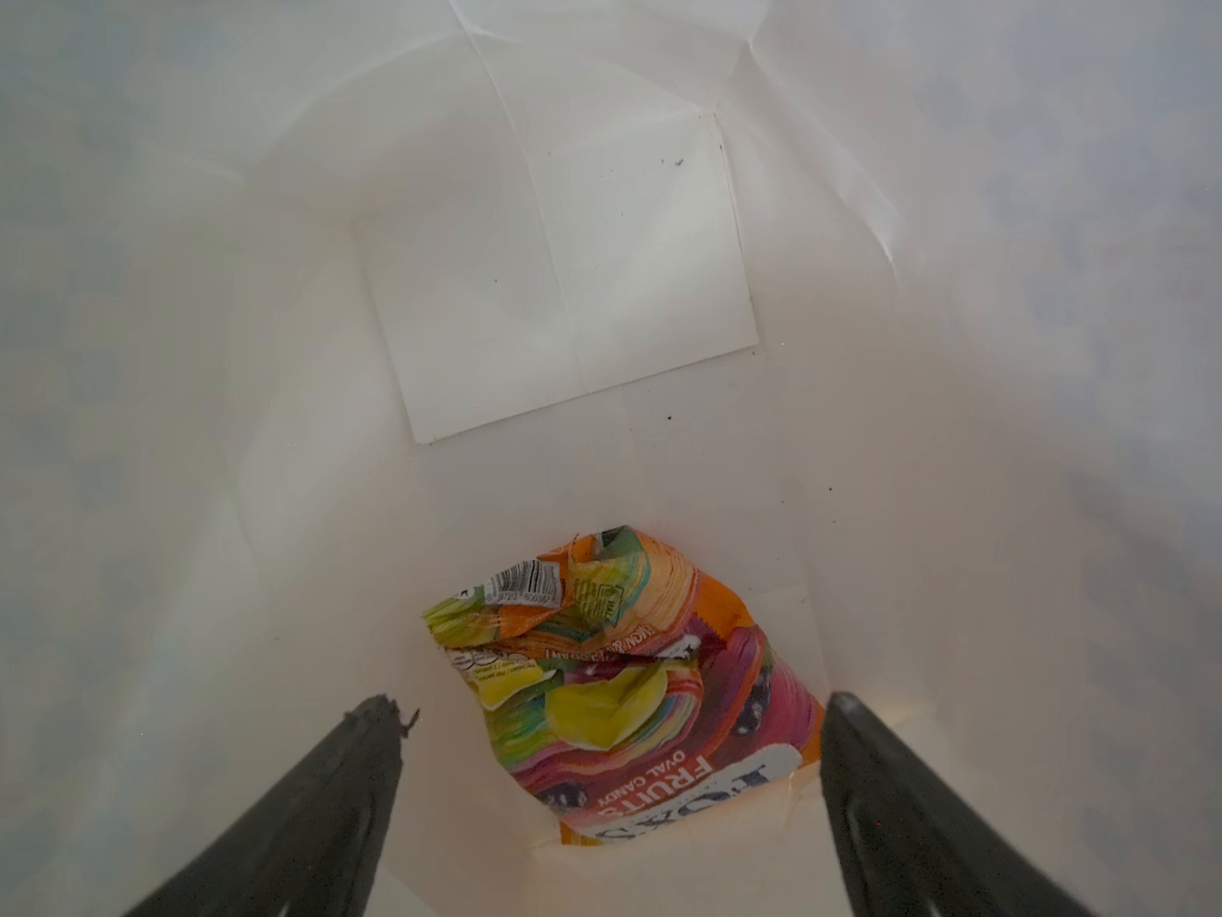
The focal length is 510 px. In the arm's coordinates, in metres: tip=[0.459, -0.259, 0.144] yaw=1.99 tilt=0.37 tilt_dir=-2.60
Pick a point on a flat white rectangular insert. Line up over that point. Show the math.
Flat white rectangular insert: pixel (577, 277)
Going straight down, the gripper lands at: (612, 577)
Offset right in the picture: about -0.015 m
Offset up in the picture: about 0.100 m
Picture right, in the arm's axes = (cos(yaw), sin(yaw)) = (cos(1.99), sin(1.99)) = (-0.407, 0.913)
Picture up, in the arm's axes = (-sin(yaw), cos(yaw)) = (-0.913, -0.407)
Move = offset right * picture right + offset up * picture up = -0.015 * (-0.407, 0.913) + 0.100 * (-0.913, -0.407) = (-0.085, -0.054) m
Goal = tip + move = (0.459, -0.259) + (-0.085, -0.054) = (0.374, -0.313) m
Distance to move = sqrt((-0.085)^2 + (-0.054)^2) = 0.101 m
Lined up before the move (within 0.02 m)? 0.101 >= 0.02, so no
